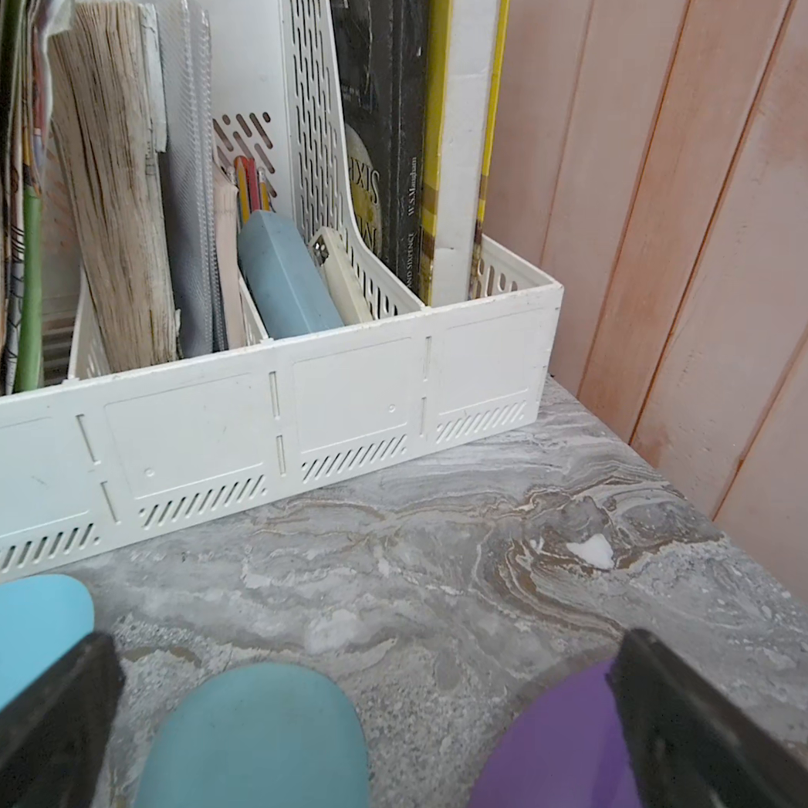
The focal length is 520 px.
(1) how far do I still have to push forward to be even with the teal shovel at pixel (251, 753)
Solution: 0.045 m ahead.
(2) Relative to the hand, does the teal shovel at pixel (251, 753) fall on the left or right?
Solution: Left, I think.
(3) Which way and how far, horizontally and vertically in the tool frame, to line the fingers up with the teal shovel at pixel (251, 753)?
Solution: The gripper should go 0.046 m to the left and 0.107 m down.
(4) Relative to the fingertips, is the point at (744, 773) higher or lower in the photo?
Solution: The point at (744, 773) is lower in the photo.
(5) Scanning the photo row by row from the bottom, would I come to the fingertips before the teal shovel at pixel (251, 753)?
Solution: No.
